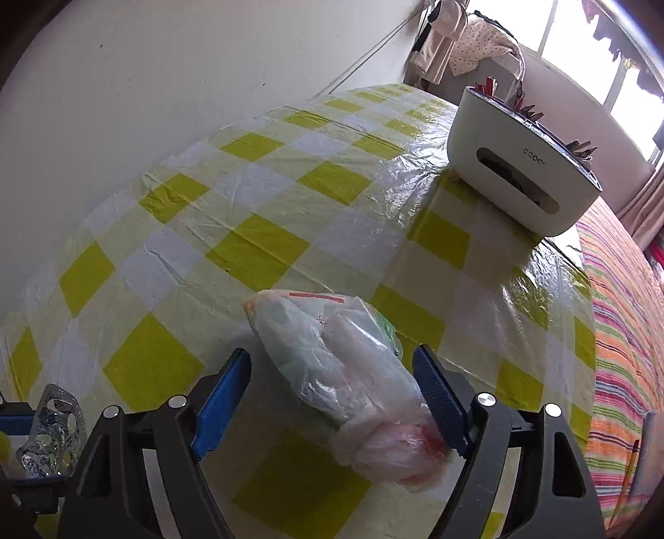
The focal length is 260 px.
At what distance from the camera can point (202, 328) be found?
13.8cm

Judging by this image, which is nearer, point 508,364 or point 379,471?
point 379,471

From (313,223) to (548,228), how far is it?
272 mm

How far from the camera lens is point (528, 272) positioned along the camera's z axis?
0.22 m

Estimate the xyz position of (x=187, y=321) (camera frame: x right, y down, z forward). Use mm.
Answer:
(-90, 31, 138)

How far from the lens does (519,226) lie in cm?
26.3

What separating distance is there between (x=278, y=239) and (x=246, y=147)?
0.498 ft

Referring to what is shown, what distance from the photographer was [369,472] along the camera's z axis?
0.07m

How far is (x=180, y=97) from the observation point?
0.35 m

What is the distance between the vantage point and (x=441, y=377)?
82 millimetres

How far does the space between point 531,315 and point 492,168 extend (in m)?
0.16

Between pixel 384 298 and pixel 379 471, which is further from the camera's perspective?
pixel 384 298

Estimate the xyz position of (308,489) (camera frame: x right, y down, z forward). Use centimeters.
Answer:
(-1.2, 11.2, 9.5)

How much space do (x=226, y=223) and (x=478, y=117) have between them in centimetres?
27.2

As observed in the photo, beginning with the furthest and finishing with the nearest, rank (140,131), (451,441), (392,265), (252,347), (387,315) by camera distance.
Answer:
1. (140,131)
2. (392,265)
3. (387,315)
4. (252,347)
5. (451,441)

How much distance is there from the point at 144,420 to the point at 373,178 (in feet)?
0.88

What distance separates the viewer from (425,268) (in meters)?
0.19

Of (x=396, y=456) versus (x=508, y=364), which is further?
(x=508, y=364)

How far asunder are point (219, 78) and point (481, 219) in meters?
0.56

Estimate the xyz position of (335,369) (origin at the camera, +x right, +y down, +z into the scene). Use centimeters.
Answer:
(0.1, 3.6, 8.7)

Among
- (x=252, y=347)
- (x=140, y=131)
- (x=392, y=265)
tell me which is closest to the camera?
(x=252, y=347)

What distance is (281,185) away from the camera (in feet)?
0.74

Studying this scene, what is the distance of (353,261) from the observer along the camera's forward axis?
0.606 feet
